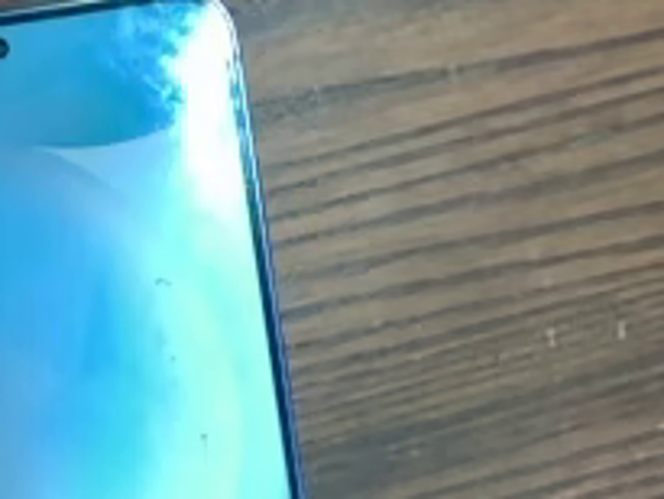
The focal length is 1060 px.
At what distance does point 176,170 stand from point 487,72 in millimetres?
57

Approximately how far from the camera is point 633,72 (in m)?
0.19

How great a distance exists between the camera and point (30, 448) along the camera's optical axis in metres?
0.17

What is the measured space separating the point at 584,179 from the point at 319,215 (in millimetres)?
48

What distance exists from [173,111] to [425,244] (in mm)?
51

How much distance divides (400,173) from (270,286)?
31 mm

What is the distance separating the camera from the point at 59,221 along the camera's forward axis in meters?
0.17

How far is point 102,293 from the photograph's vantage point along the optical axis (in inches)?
6.61

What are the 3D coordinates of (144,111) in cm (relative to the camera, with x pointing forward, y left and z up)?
(16.6, 3.0, 2.2)

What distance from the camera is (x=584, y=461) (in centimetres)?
19.9

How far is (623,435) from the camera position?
0.20 m

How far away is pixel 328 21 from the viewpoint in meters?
0.18

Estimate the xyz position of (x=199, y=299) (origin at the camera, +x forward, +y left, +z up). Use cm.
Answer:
(17.2, 2.2, -0.8)

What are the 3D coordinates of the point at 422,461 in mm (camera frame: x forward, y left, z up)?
(192, -15, -38)

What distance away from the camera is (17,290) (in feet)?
0.54

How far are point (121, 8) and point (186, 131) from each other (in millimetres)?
22

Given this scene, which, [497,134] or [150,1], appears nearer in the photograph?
[150,1]

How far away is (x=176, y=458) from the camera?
0.570ft
